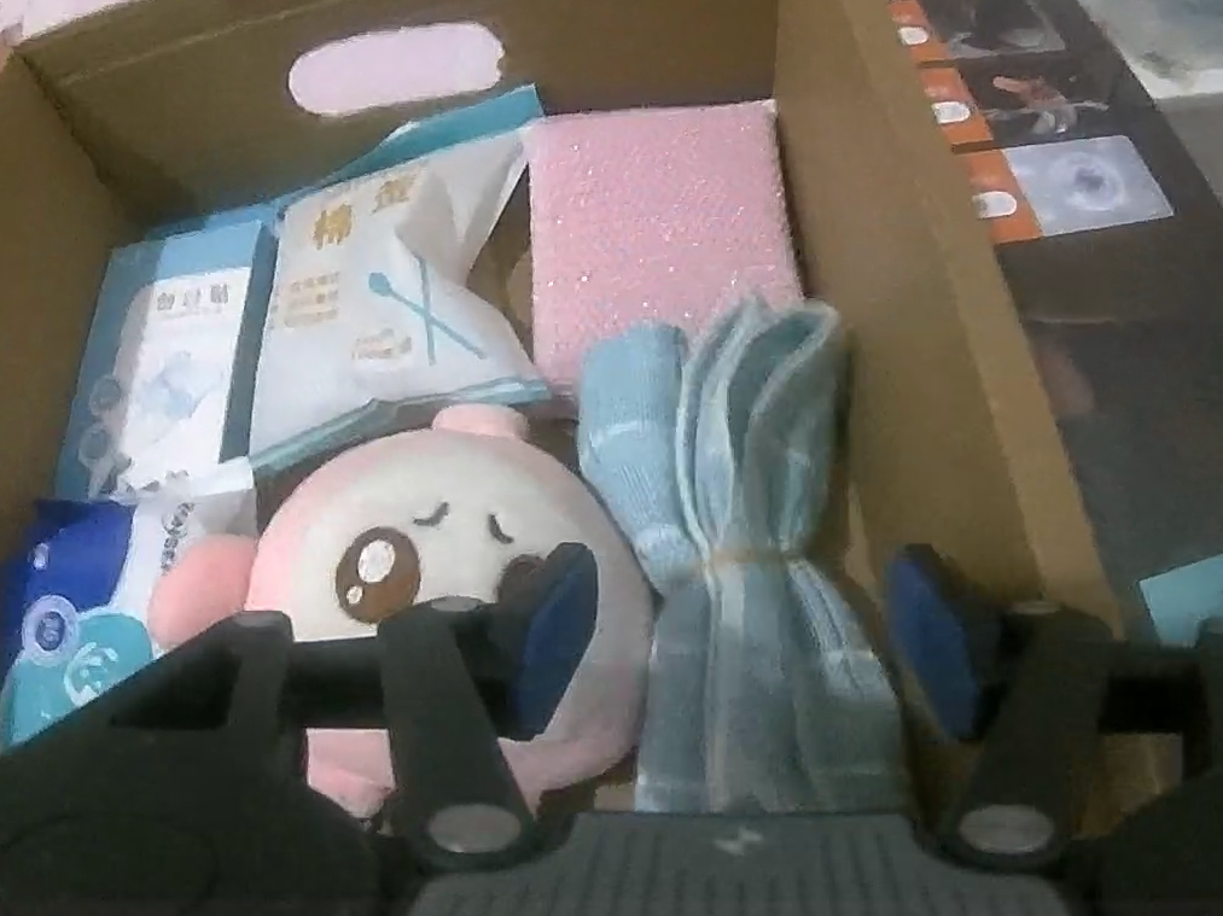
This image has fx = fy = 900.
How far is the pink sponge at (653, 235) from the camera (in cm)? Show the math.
Actual size: about 7.9 cm
Opposite edges: (530, 256), (788, 214)
Size in pixels = sqrt((788 - 530)^2 + (256 - 214)^2) = 261 px
Distance = focal length * actual size / size in pixels = 900 * 7.9 / 261 = 27.2 cm
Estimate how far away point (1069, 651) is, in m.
0.082
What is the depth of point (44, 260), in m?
0.243
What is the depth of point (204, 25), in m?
0.236
